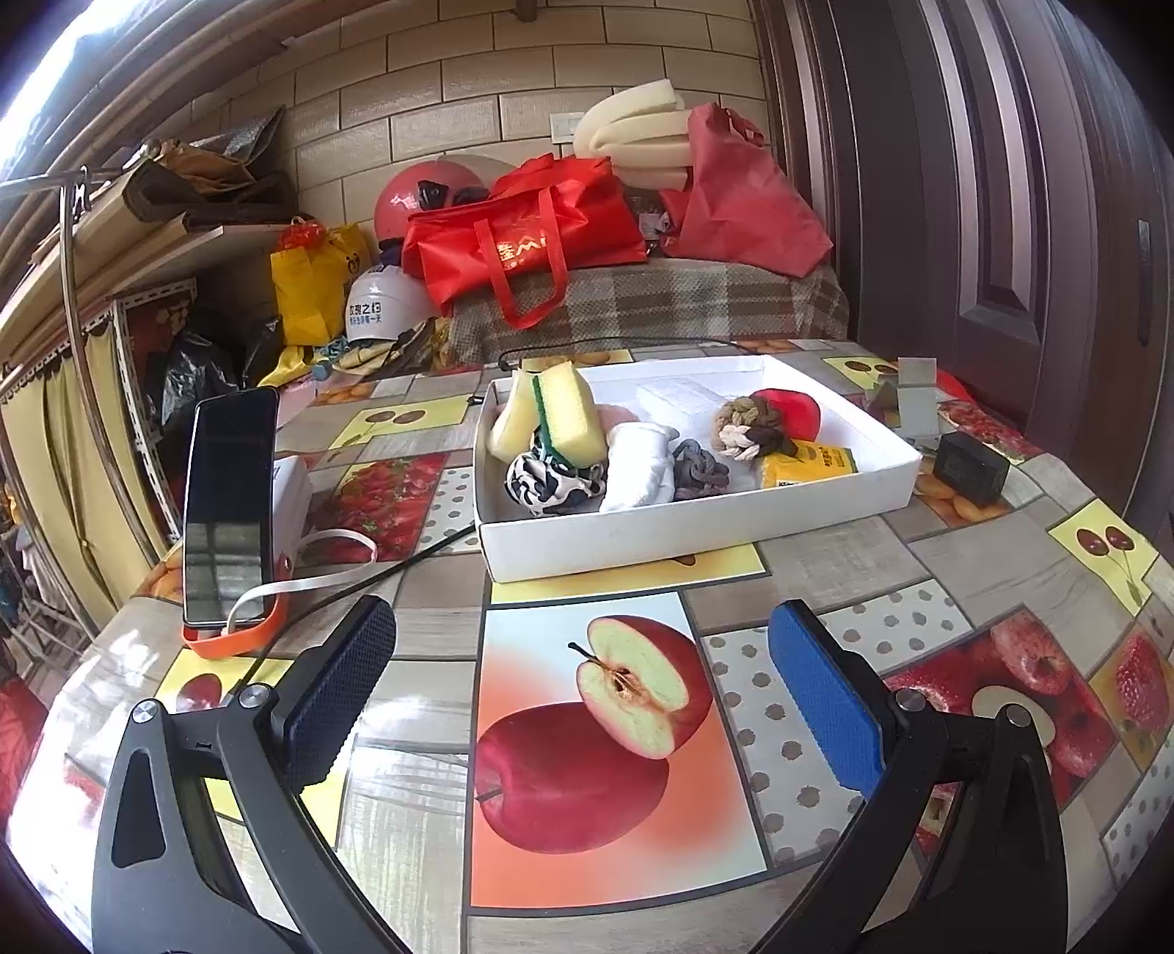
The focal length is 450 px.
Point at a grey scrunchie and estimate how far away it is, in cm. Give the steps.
Position in the image: (697, 470)
Endpoints: (674, 470), (728, 467)
Span in pixels = √((728 - 674)² + (470 - 467)²) = 54 px
Physical span ≈ 3.4 cm
Depth = focal length × physical span / span in pixels = 450 × 3.4 / 54 = 28.3 cm
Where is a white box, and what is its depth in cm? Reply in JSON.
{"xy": [704, 525], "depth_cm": 23.9}
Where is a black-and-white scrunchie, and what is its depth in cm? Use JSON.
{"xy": [550, 481], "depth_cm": 27.7}
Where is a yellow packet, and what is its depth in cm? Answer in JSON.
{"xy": [808, 464], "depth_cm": 27.3}
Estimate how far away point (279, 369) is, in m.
0.758
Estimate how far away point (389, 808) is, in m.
0.132
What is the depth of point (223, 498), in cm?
22.1
